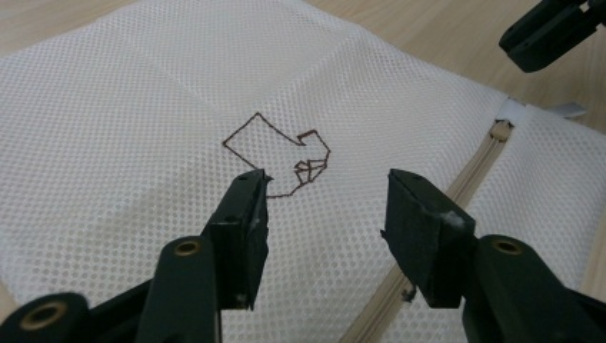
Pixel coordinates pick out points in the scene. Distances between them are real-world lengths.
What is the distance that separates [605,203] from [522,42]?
0.375ft

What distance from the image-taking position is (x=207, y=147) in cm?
19.8

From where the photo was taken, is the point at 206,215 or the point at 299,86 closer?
the point at 206,215

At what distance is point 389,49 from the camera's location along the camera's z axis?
261 mm

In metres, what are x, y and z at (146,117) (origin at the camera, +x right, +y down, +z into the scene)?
(-0.106, -0.037, 0.210)

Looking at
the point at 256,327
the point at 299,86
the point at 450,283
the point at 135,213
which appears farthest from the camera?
the point at 299,86

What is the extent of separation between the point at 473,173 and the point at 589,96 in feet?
0.466

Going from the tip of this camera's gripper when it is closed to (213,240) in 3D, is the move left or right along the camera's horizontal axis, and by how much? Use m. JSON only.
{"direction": "left", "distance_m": 0.030}

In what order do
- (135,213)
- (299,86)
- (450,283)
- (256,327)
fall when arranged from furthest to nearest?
(299,86) → (135,213) → (256,327) → (450,283)

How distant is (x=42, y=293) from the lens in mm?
145

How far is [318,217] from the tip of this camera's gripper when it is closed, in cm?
6.4

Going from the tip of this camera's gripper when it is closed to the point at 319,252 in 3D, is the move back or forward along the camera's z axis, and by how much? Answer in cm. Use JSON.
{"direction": "forward", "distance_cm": 4.9}

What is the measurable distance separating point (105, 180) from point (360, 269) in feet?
0.507

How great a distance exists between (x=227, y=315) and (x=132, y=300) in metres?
0.093

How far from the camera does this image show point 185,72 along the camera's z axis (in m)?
0.236

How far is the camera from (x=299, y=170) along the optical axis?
7.55 inches

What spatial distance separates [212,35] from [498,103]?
0.767 ft

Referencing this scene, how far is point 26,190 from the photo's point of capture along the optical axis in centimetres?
17.6

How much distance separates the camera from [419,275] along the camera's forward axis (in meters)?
0.079

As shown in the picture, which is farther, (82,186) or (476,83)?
(476,83)

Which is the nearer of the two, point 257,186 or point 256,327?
point 257,186

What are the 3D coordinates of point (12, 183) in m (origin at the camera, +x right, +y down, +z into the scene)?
(-0.168, 0.007, 0.177)

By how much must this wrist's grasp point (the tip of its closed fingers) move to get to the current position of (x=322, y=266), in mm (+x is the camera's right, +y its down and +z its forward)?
(0, 41, 45)

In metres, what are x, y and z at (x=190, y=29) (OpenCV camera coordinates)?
(-0.096, -0.122, 0.264)

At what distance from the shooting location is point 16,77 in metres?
0.223

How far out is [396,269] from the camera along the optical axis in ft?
0.527

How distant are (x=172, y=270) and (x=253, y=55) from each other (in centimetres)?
22.4
